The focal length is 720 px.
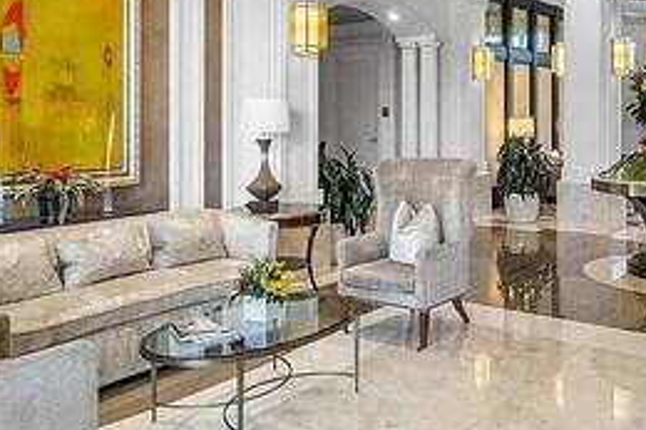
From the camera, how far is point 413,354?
4190 mm

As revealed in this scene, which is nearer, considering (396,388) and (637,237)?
(396,388)

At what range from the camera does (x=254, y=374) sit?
4.01m

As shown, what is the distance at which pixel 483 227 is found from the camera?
344 inches

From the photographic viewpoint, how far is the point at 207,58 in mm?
5539

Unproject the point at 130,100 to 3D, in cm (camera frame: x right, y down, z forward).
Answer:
(-126, -79, 508)

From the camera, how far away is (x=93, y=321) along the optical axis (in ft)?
12.7

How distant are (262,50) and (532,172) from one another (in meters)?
4.64

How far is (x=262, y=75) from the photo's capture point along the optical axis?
18.8 feet

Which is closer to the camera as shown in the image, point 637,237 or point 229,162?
point 229,162

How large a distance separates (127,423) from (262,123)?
7.55 feet

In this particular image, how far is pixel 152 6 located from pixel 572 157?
5.33 metres

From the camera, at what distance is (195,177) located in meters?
5.55

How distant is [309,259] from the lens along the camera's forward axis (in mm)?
5451

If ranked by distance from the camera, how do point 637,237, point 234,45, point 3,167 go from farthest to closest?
point 637,237 → point 234,45 → point 3,167

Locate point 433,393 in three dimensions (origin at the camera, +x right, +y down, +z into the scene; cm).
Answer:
(56, 86, 359)

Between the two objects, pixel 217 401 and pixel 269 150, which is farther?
pixel 269 150

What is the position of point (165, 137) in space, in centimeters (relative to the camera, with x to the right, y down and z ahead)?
(-109, -58, 539)

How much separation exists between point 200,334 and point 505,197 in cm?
668

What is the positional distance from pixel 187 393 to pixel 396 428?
1.13 m

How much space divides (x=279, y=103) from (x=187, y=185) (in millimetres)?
944

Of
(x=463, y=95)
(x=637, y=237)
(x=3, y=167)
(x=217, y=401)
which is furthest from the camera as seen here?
(x=463, y=95)

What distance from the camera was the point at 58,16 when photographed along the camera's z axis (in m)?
4.68
